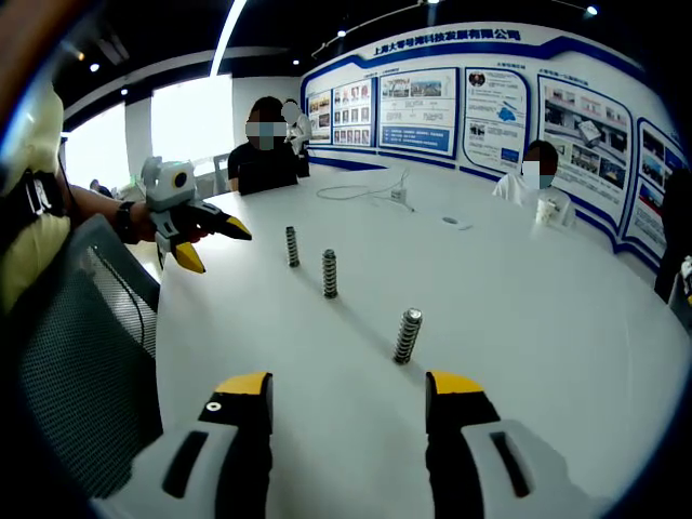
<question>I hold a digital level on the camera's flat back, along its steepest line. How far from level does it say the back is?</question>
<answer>Approx. 59°</answer>
